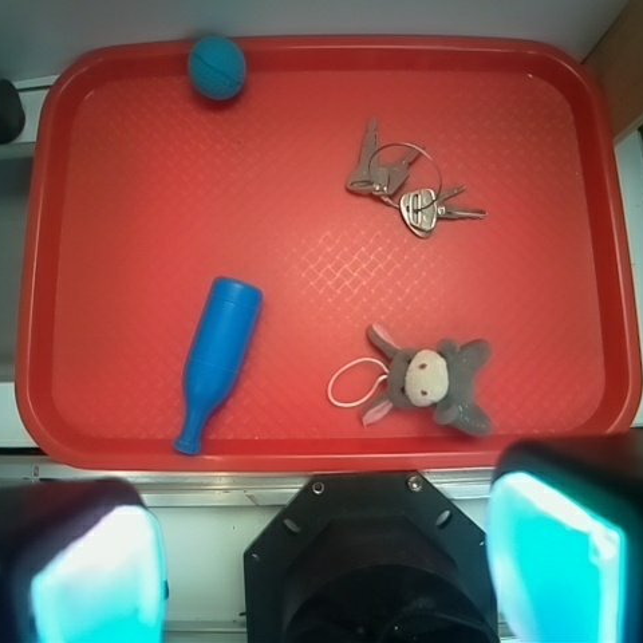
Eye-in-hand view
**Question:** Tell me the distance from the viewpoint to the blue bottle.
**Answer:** approximately 0.268 m

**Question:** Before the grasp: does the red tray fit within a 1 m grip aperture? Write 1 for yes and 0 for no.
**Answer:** 1

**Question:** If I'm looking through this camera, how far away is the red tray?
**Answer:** approximately 0.308 m

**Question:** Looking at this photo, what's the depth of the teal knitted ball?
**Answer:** approximately 0.295 m

